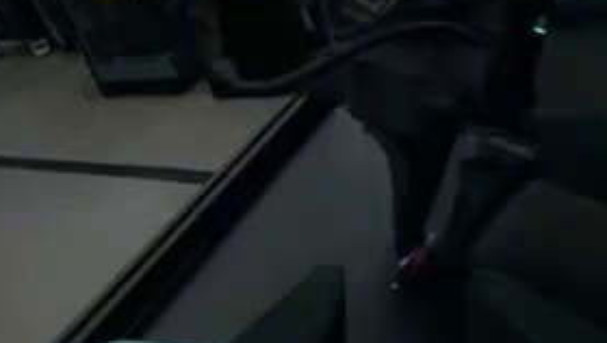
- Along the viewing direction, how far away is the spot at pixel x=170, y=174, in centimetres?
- Roughly 236.9 centimetres.
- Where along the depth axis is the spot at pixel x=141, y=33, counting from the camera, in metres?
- It's about 2.891 metres away.
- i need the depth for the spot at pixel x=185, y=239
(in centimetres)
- 45.4 centimetres or so.
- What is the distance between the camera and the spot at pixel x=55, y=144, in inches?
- Somewhere near 112.2 inches.
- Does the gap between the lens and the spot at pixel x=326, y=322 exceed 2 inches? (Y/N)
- Y
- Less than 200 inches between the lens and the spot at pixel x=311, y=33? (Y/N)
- Y
